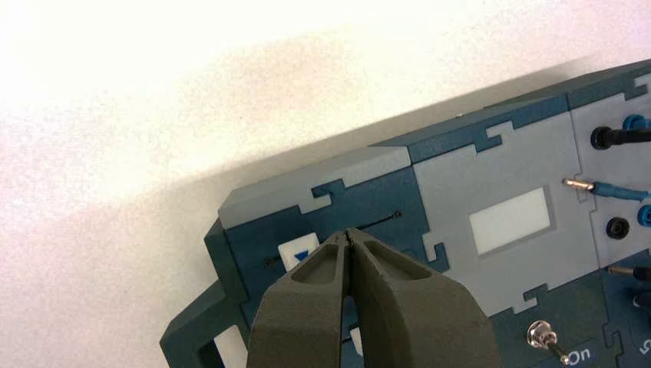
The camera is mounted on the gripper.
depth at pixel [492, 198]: 18.2 centimetres.
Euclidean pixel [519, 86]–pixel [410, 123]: 10.1 centimetres.
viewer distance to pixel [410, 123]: 25.9 centimetres.
